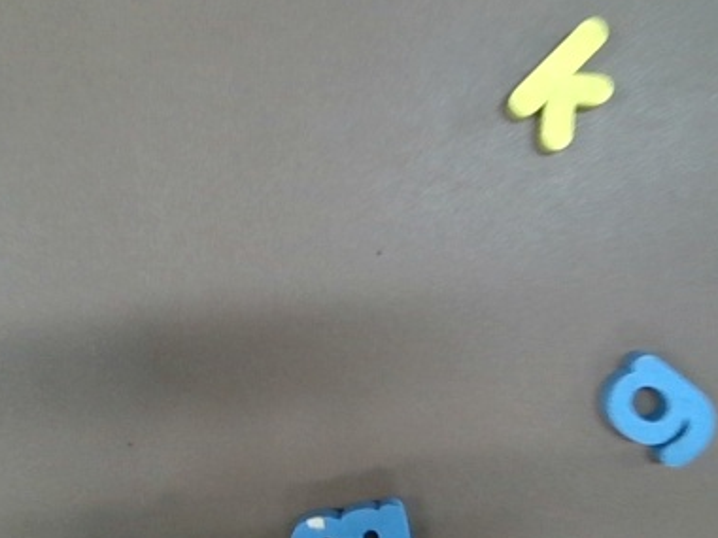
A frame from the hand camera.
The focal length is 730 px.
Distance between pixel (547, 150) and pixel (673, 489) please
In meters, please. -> About 0.110 m
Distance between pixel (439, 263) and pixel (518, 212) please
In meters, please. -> About 0.028 m
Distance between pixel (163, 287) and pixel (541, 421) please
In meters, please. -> About 0.122 m
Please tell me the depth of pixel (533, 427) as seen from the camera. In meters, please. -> About 0.220 m
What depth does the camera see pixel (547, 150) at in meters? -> About 0.217 m
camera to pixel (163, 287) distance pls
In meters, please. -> About 0.222 m
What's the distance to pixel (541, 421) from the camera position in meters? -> About 0.220 m
